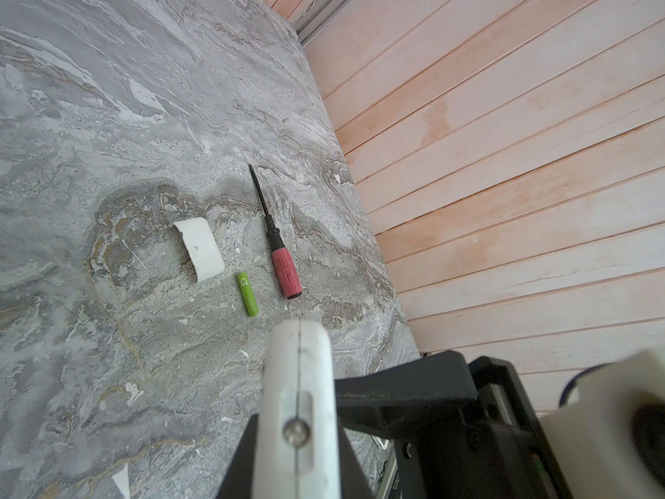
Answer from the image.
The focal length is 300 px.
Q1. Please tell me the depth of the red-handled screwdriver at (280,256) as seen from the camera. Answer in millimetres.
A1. It's about 341 mm away.

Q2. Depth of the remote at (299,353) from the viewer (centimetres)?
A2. The depth is 8.0 cm.

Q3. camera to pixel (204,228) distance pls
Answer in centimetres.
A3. The camera is 26.7 cm from pixel (204,228).

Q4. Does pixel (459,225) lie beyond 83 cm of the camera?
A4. Nope.

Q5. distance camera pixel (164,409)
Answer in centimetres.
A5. I'd say 20.0 cm.

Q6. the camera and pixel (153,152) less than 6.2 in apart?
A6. Nope.

